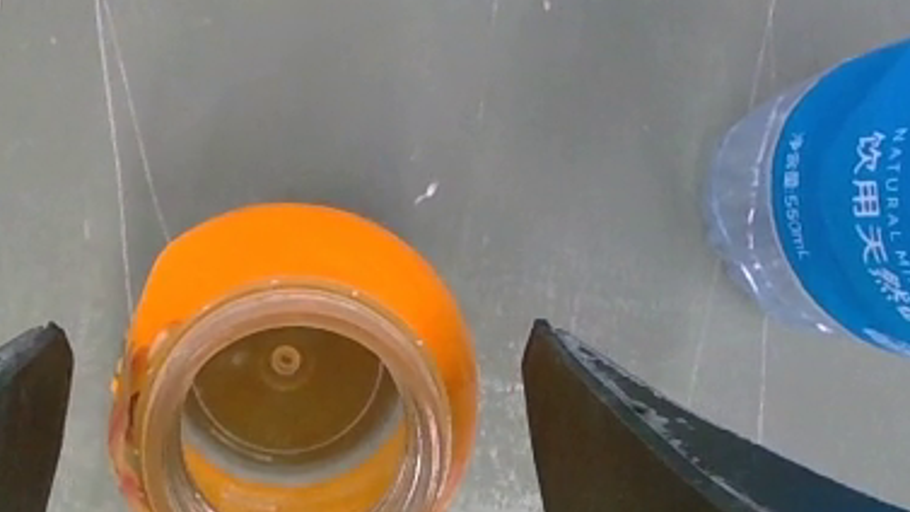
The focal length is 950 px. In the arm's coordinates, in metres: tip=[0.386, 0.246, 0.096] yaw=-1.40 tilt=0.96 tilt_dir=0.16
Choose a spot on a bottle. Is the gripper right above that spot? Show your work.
Bottle: pixel (903, 201)
Where the gripper would land: (294, 333)
Gap right in the picture ≈ 0.094 m
Gap up in the picture ≈ 0.023 m
Picture right, in the arm's axes = (cos(yaw), sin(yaw)) = (cos(-1.40), sin(-1.40)) = (0.170, -0.985)
Picture up, in the arm's axes = (-sin(yaw), cos(yaw)) = (0.985, 0.170)
Move = gap right × picture right + gap up × picture up = 0.094 × (0.170, -0.985) + 0.023 × (0.985, 0.170) = (0.039, -0.089) m
Goal = tip + move = (0.386, 0.246) + (0.039, -0.089) = (0.425, 0.157) m
Length of the move = √(0.039² + (-0.089)²) = 0.097 m
Lined up (within 0.02 m)? 0.097 ≥ 0.02, so no
